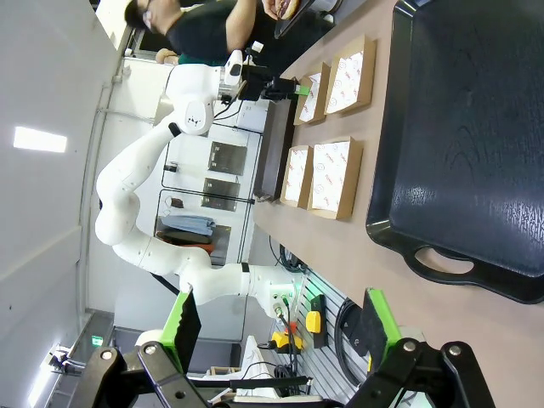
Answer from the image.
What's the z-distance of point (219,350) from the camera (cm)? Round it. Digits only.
441
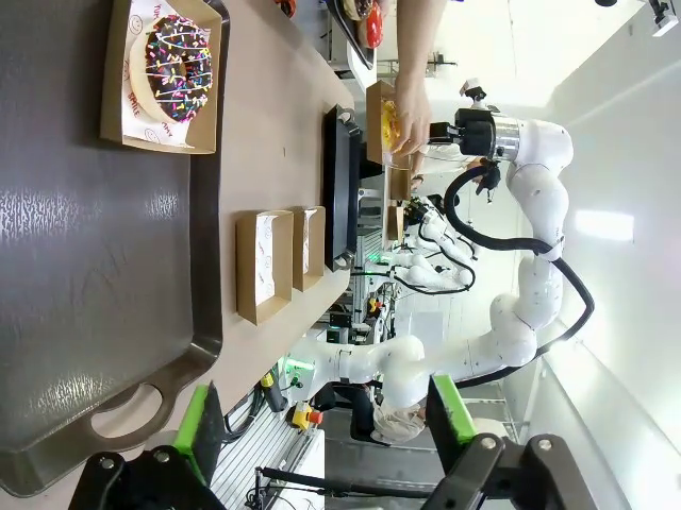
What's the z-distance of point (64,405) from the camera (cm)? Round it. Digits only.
22
